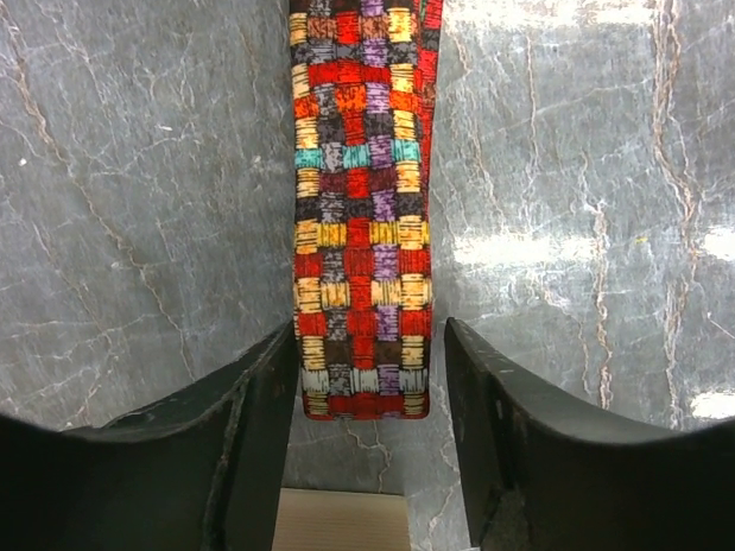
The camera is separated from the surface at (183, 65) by 0.134 meters.
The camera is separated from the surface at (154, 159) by 0.142 meters.
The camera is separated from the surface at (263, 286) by 0.153 meters.
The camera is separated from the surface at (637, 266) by 0.151 meters.
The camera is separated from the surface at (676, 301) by 0.155 meters.
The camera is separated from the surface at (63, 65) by 0.134 meters.
